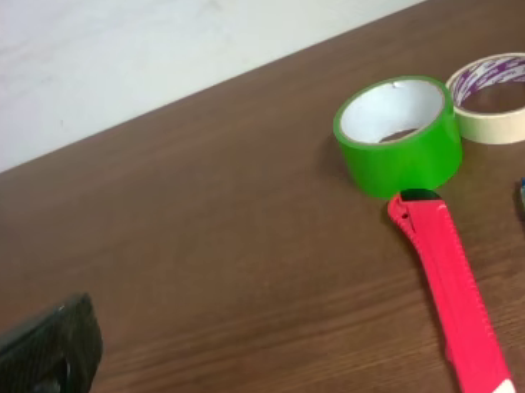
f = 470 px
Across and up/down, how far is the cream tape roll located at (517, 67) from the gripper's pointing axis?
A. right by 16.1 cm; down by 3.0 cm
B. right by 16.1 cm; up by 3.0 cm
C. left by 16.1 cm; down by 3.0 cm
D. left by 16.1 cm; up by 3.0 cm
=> A
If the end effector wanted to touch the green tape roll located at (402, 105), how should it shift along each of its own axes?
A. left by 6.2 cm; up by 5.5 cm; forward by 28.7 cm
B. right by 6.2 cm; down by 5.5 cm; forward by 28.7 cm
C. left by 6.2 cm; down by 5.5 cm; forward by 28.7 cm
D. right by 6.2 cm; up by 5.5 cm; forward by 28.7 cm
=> B
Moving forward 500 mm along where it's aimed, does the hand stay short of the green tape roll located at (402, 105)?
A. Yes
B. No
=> B
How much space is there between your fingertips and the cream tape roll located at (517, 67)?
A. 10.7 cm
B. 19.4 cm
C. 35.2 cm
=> C
